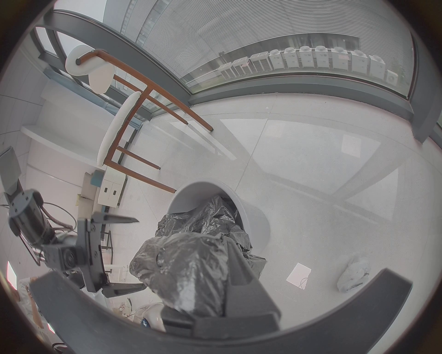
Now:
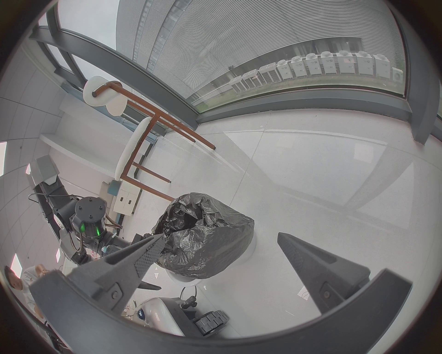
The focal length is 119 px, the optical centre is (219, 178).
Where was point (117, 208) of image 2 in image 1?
[102, 200]
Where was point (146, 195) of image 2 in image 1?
[132, 184]
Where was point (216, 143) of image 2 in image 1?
[212, 125]
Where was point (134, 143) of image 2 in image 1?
[120, 120]
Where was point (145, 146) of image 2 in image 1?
[129, 131]
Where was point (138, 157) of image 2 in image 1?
[123, 142]
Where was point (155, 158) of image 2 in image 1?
[140, 144]
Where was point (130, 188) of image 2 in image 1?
[114, 177]
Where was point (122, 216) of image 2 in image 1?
[107, 208]
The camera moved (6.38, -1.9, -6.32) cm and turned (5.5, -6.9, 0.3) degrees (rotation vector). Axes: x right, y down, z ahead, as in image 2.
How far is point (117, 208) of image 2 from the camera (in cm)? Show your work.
In image 1: (102, 200)
Lens distortion: too large to triangulate
Depth by eye ~ 157.2 cm
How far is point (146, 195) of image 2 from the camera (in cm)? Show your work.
In image 1: (132, 184)
Lens distortion: too large to triangulate
Depth by eye ~ 150.0 cm
